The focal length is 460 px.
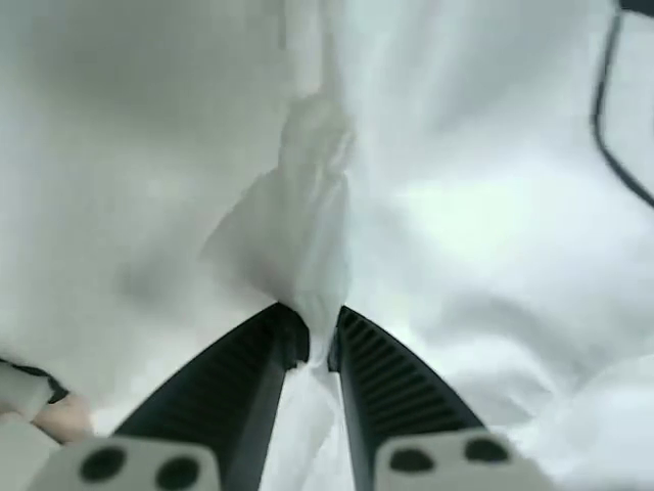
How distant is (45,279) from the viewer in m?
0.168

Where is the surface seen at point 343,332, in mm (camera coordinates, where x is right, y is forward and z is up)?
(2, 120, -23)

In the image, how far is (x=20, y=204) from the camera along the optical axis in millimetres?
154

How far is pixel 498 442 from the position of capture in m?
0.076

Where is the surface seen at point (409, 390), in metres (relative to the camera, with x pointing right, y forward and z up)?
(0.015, 0.096, -0.030)

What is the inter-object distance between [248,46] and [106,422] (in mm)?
167

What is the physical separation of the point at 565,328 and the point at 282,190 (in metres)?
0.115

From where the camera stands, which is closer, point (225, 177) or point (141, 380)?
point (225, 177)

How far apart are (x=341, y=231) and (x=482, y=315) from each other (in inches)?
2.44

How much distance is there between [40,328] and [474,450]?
17.1cm

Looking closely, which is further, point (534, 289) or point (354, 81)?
point (534, 289)

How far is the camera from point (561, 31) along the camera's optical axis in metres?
0.124

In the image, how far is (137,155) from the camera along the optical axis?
0.475 feet

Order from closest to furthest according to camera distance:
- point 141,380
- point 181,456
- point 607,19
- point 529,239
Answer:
1. point 181,456
2. point 607,19
3. point 529,239
4. point 141,380

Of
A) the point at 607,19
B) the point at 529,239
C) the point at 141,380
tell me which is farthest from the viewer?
the point at 141,380

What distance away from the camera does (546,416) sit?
18.9cm

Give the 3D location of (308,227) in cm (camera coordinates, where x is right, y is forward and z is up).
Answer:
(-0.9, 14.5, 0.6)

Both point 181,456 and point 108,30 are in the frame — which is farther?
point 108,30

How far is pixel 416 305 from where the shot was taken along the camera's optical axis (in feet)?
0.535

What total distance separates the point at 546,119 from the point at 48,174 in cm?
15.5

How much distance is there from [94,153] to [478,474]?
138 mm

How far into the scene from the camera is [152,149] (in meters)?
0.144

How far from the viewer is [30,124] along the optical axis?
14.2 cm
